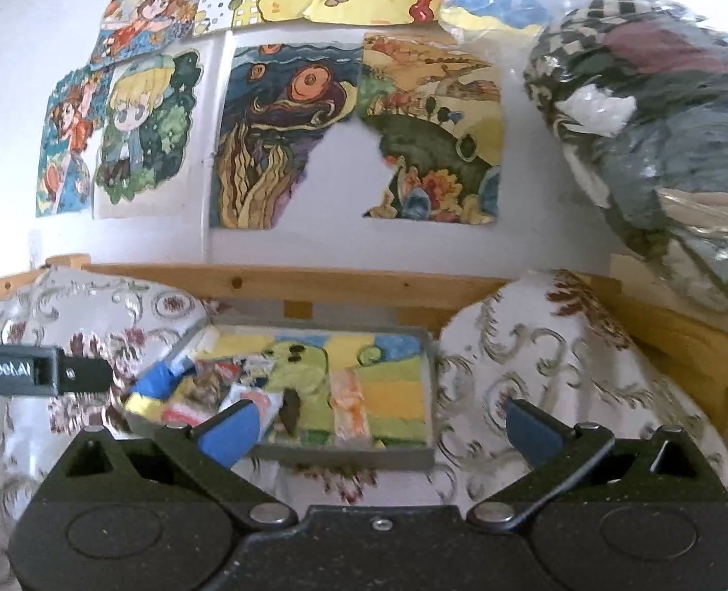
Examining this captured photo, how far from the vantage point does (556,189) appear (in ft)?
2.084

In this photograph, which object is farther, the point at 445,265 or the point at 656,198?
the point at 445,265

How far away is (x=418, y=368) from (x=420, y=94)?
480 millimetres

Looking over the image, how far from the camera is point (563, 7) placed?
55.3 cm

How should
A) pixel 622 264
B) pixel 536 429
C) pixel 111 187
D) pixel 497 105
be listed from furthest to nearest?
pixel 111 187 → pixel 497 105 → pixel 622 264 → pixel 536 429

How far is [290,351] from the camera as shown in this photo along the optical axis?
1.815ft

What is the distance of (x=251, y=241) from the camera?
0.683m

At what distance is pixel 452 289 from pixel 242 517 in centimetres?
58.4

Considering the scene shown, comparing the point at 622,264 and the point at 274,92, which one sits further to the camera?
the point at 274,92

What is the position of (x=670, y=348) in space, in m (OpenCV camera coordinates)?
(0.416, 0.068, 0.393)

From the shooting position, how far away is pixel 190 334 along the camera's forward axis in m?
0.541

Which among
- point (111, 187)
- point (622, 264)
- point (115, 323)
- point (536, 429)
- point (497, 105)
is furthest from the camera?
point (111, 187)

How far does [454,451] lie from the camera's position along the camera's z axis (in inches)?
14.72

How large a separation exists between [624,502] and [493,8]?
834mm

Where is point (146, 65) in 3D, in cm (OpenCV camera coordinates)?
(-48.3, -50.9, 62.7)

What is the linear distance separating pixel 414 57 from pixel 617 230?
469mm

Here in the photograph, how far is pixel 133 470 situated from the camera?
0.200ft

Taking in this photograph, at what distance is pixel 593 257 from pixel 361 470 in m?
0.596

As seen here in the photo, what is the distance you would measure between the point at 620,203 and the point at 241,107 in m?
0.656

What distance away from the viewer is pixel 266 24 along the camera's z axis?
606 millimetres

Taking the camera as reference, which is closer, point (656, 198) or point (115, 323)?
point (656, 198)

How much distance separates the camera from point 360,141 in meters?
0.644

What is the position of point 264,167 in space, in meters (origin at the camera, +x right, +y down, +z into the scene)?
(-0.183, -0.235, 0.659)
